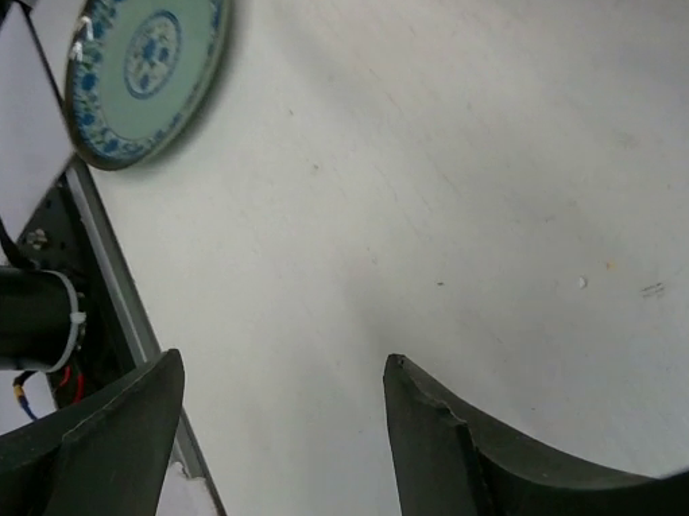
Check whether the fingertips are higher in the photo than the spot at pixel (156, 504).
Yes.
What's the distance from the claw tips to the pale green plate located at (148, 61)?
254 millimetres.
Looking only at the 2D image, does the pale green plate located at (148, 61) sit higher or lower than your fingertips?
Higher.
